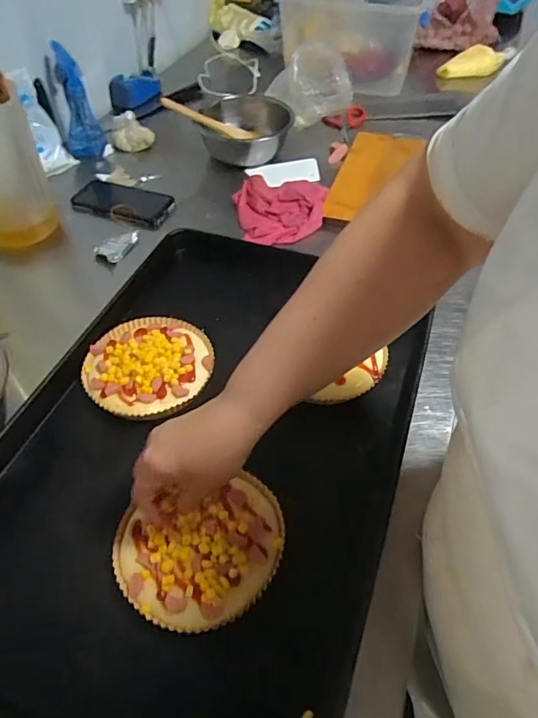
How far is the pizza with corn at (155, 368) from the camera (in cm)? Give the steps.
Edge pixels: (81, 366), (214, 366)
True span ≈ 15.6 cm
Apparent span = 214 - 81 = 133 px
Focal length ≈ 510 px
Depth = focal length * true span / apparent span = 510 * 15.6 / 133 = 59.8 cm
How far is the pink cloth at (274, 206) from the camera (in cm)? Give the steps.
Edge pixels: (232, 198), (326, 198)
True span ≈ 15.0 cm
Apparent span = 326 - 232 = 94 px
Depth = focal length * true span / apparent span = 510 * 15.0 / 94 = 81.4 cm
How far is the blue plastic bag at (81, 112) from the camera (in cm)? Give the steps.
Edge pixels: (58, 41), (78, 160)
True span ≈ 21.2 cm
Apparent span = sqrt((78 - 58)^2 + (160 - 41)^2) = 121 px
Depth = focal length * true span / apparent span = 510 * 21.2 / 121 = 89.4 cm
